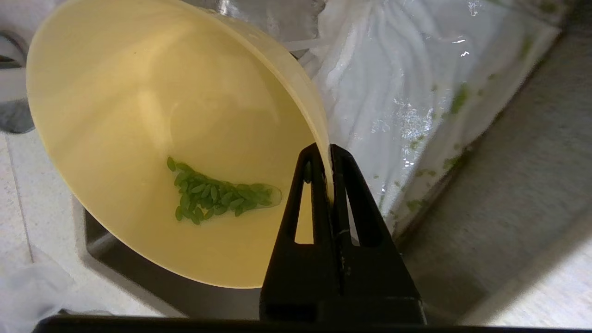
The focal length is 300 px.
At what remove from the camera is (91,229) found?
0.348 metres

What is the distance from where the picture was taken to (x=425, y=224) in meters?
0.358

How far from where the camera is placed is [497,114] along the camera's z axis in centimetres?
28.9

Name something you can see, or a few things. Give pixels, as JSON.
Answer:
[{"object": "sink", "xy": [138, 278]}, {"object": "yellow bowl", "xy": [138, 116]}]

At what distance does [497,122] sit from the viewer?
293 millimetres
